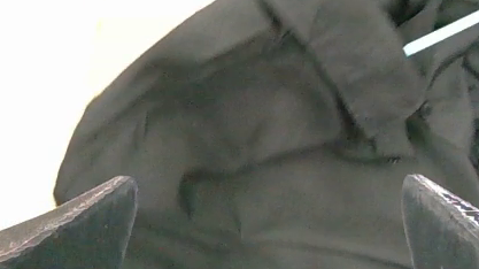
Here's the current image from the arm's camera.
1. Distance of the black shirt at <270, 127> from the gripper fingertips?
About 14.2 centimetres
